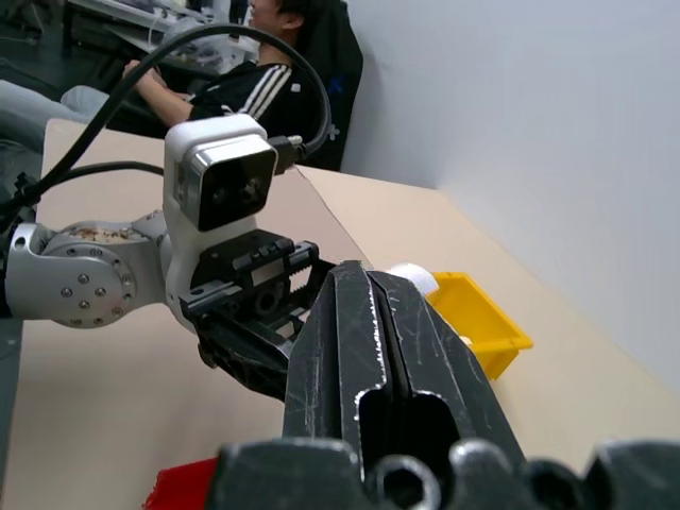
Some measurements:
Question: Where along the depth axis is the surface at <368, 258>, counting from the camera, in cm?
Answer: Somewhere near 59.5 cm.

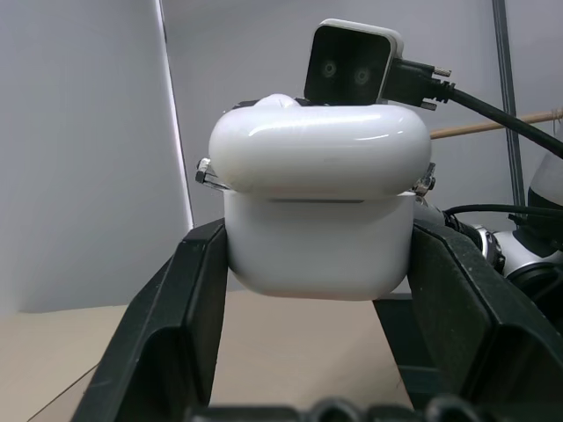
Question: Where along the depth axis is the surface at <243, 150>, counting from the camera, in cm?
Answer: Somewhere near 7.2 cm.

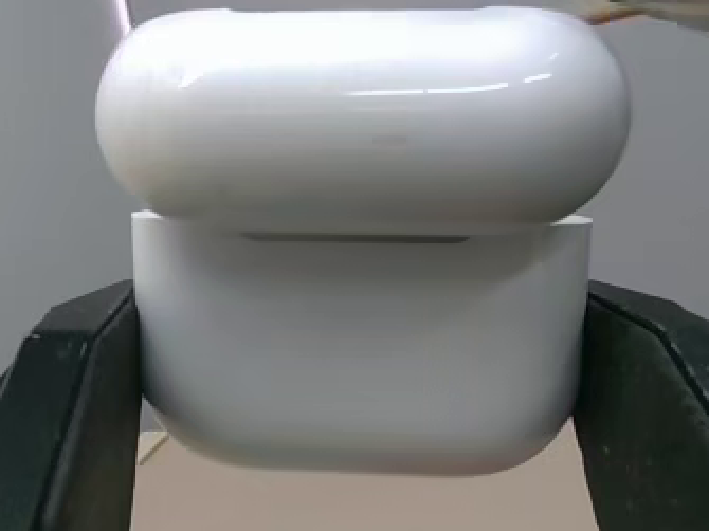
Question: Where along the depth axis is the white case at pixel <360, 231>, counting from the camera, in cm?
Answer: Somewhere near 8.1 cm.

